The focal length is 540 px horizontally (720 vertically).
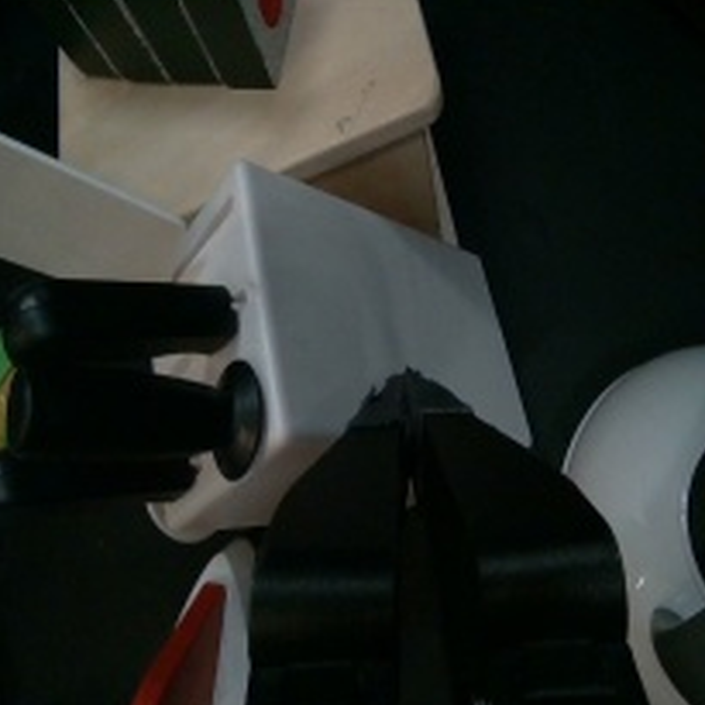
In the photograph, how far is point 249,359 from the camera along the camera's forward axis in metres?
0.147

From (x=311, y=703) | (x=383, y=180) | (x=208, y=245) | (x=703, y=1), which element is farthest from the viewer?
(x=703, y=1)

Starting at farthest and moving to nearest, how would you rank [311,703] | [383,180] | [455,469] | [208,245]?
[383,180], [208,245], [455,469], [311,703]

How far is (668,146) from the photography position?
0.262m

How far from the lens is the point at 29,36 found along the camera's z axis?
405 mm

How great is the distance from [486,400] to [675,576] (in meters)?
0.078

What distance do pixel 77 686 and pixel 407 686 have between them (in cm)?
16.6

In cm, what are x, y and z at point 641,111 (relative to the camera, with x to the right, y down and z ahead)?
(15.1, -9.5, 27.1)

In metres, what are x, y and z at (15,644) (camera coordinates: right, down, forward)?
(-0.175, 0.114, 0.291)

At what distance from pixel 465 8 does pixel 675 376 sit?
0.210m

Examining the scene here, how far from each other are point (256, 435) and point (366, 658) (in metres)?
0.075

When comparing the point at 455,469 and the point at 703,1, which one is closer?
the point at 455,469

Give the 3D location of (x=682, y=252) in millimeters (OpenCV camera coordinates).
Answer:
(158, -36, 247)

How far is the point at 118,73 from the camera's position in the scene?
21.1 cm

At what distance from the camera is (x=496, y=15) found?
311mm

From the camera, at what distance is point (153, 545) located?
0.284 metres

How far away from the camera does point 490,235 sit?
277 mm

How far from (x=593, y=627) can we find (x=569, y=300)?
0.205 meters

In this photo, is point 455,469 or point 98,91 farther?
point 98,91

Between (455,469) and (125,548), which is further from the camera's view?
(125,548)

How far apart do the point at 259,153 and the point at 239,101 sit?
2.0cm

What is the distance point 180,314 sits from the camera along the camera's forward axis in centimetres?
14.1

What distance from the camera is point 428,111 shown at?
0.181 meters
